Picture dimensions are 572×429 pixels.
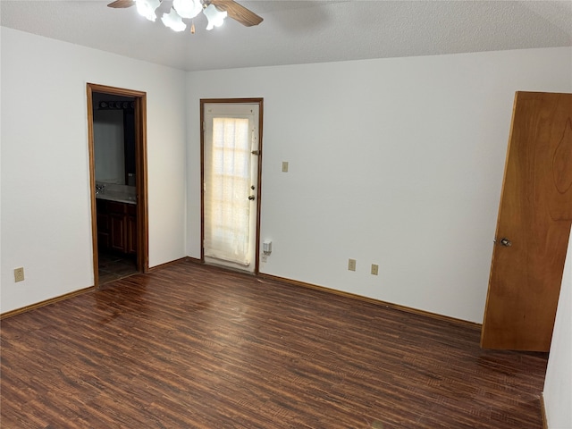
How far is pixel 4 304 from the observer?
3.28 m

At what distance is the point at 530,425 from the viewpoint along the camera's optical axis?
2.28 meters

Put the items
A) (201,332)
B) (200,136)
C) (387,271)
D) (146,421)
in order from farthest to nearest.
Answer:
(200,136) > (387,271) > (201,332) > (146,421)

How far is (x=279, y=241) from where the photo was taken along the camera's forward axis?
4.43m

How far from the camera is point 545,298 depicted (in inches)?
118

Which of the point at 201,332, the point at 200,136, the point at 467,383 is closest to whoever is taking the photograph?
the point at 467,383

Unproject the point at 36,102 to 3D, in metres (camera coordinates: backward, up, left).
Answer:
(-3.32, 0.96, 2.14)

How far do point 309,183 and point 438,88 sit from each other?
5.02 feet

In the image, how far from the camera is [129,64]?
4043 millimetres

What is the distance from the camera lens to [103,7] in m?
3.02

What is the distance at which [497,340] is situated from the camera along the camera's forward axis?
311cm

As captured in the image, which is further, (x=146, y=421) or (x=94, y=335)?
(x=94, y=335)

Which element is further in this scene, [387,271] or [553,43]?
[387,271]

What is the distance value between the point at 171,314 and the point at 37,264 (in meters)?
1.28

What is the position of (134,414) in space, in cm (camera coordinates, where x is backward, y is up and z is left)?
(-224, -115, 87)

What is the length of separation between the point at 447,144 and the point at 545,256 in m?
1.19

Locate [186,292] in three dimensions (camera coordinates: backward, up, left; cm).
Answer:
(-404, -82, 104)

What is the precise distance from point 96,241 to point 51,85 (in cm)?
153

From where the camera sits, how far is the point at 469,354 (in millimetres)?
3043

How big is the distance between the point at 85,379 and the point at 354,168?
9.39 ft

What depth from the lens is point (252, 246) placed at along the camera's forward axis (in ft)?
15.2

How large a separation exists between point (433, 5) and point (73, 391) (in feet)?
11.5

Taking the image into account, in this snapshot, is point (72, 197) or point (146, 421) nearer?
point (146, 421)
